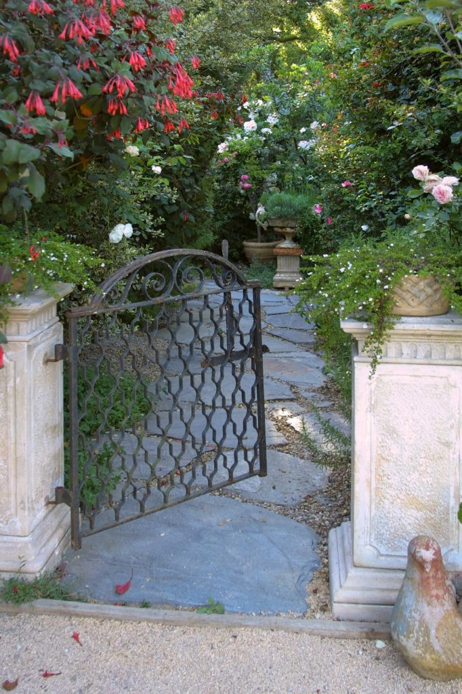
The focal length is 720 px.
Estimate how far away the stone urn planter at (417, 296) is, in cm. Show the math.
Endpoints: (393, 299), (448, 299)
Physical span ≈ 16.8 cm
Span in pixels = 448 − 393 = 55 px
Distance = focal length × physical span ÷ span in pixels = 720 × 16.8 ÷ 55 = 219.9 cm
